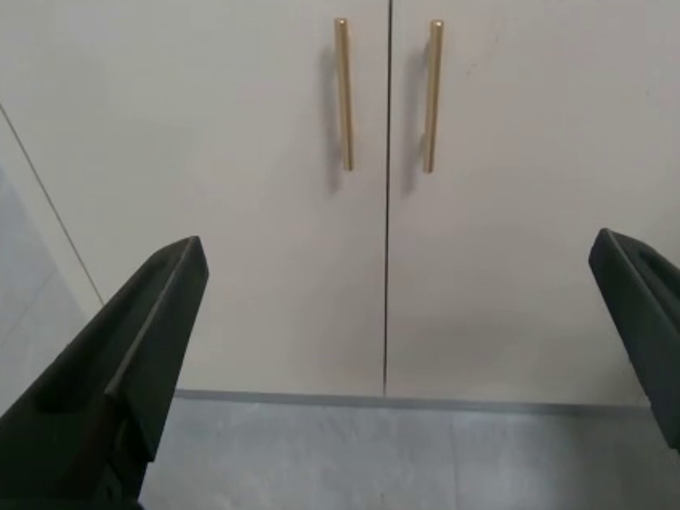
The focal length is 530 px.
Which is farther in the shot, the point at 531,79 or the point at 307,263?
the point at 307,263

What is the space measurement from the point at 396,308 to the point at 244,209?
237 mm

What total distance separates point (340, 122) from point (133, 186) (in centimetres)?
25.5

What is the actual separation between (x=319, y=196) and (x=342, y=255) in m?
0.090

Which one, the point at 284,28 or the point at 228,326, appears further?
the point at 228,326

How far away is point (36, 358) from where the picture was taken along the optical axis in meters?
0.640

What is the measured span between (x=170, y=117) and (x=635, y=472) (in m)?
0.867

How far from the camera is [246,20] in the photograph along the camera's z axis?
45.2 cm

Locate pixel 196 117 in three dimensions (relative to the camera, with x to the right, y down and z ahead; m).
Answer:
(-0.142, -0.135, 0.520)

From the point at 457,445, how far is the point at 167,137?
2.185 feet

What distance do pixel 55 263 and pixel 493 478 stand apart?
2.361 feet

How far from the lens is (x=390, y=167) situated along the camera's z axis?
0.540 m

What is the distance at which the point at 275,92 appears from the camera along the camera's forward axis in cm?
49.5

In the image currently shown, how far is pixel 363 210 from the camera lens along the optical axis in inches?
22.80

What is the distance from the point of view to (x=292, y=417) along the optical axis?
2.991 ft

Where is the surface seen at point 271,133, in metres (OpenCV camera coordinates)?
(-0.069, -0.121, 0.524)

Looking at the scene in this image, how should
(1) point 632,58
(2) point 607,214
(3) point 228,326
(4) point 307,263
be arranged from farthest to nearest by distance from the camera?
(3) point 228,326 > (4) point 307,263 > (2) point 607,214 > (1) point 632,58

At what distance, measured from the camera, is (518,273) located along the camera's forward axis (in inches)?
24.57

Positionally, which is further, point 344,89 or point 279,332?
point 279,332

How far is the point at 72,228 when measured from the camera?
629 mm

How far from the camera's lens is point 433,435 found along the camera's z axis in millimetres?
878

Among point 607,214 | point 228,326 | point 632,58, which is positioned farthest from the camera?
point 228,326

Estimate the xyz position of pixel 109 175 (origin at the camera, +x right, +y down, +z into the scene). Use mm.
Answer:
(-251, -86, 574)
